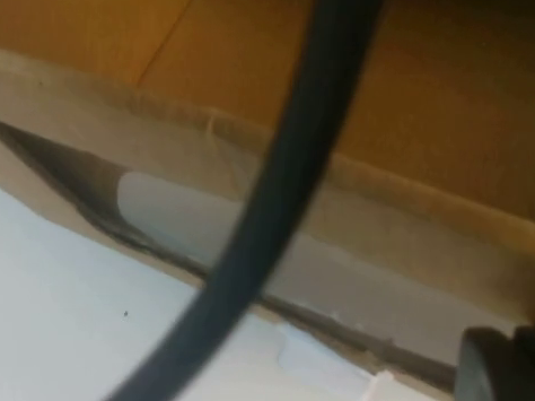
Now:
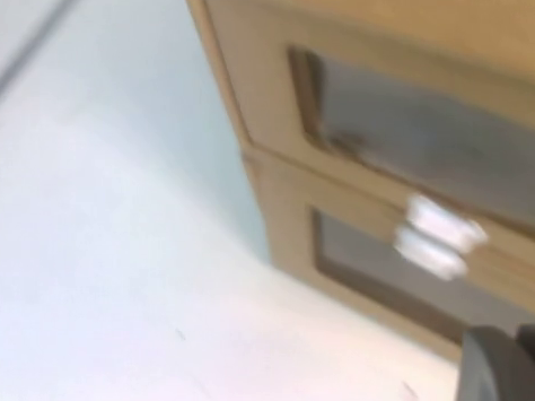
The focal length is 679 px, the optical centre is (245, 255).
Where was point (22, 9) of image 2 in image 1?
out of view
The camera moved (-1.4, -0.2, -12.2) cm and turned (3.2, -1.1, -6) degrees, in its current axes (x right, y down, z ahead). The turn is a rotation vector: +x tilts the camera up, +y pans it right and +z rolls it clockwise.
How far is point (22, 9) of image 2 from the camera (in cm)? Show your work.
In image 1: out of view, so can't triangulate
Depth ~ 86.2 cm
